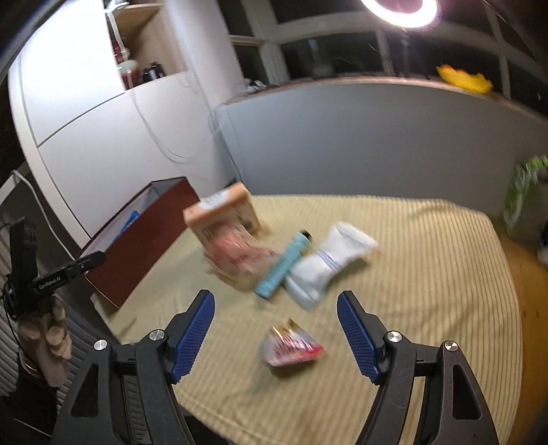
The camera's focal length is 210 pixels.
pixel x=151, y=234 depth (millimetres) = 377
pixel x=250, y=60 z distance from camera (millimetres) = 961
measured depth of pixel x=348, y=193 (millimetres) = 729
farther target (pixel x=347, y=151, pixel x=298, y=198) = pixel x=347, y=151
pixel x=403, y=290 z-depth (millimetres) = 212
